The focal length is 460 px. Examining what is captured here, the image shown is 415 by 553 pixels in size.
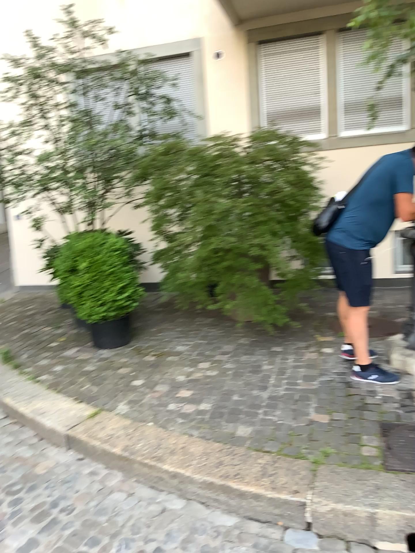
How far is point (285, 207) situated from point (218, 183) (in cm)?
64

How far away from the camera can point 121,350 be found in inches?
164

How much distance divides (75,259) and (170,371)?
1.32 meters

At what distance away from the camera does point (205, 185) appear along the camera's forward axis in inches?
158

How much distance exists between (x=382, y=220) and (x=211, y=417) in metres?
1.63

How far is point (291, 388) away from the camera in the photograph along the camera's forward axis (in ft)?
10.4

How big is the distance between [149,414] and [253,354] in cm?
120

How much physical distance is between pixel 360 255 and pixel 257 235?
1.17m

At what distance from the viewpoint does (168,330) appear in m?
4.64

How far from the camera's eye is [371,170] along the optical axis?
2938 mm

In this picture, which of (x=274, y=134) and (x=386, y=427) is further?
(x=274, y=134)

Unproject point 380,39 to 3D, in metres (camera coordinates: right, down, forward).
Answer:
(0.89, -1.22, 2.39)

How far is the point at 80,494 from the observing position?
241 centimetres

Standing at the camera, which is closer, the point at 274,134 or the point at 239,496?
the point at 239,496

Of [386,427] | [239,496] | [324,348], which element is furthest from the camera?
[324,348]

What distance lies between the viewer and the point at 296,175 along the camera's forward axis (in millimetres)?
4156

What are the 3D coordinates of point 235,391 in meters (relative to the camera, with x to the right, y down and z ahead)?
(0.19, 0.81, 3.20)

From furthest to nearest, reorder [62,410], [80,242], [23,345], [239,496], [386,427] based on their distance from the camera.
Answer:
[23,345]
[80,242]
[62,410]
[386,427]
[239,496]

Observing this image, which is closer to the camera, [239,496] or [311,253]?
[239,496]

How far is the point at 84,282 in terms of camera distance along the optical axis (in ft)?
13.2

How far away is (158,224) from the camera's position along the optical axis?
4.47 meters

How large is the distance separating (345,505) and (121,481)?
3.86ft

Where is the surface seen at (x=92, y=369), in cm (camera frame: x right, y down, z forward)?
(-94, 77, 377)
